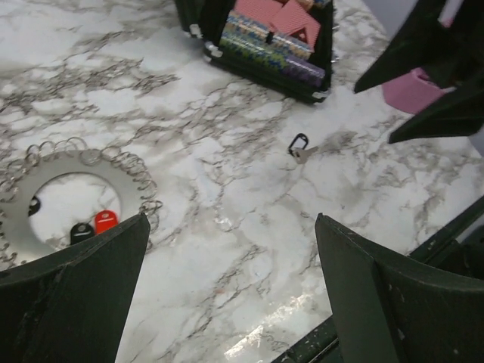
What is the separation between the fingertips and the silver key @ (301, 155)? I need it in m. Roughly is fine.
Around 0.31 m to the silver key @ (301, 155).

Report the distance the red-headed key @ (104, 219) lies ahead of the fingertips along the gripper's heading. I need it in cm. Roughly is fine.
Approx. 9 cm.

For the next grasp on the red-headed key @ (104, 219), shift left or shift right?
Left, as far as I can tell.

